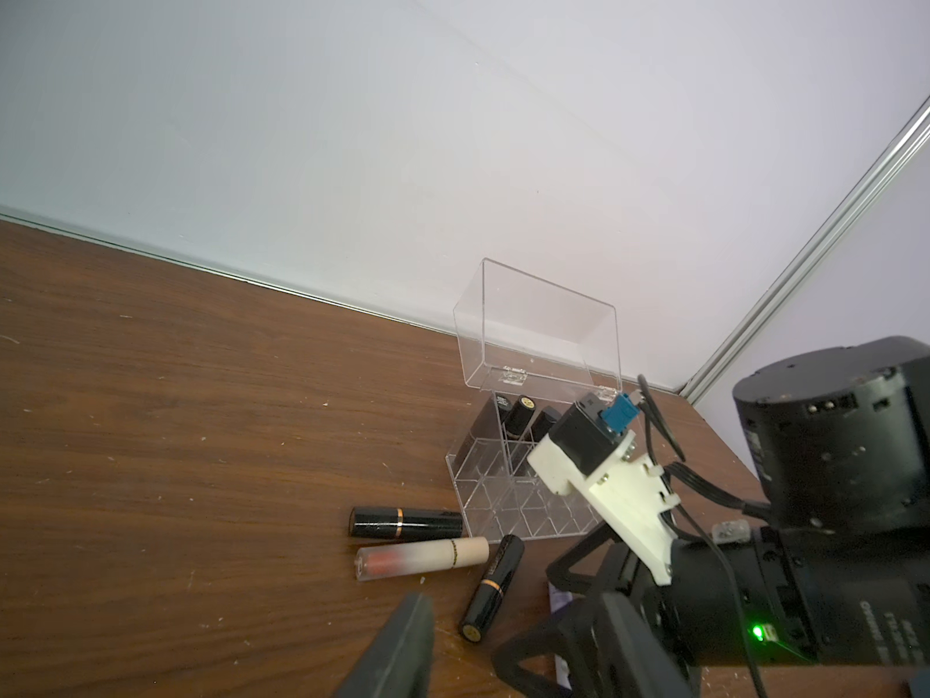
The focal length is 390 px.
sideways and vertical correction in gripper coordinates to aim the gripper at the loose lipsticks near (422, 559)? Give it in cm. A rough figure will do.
It's 6cm to the left and 14cm down.
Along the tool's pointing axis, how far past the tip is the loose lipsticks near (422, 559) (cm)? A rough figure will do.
The loose lipsticks near (422, 559) is 12cm ahead.
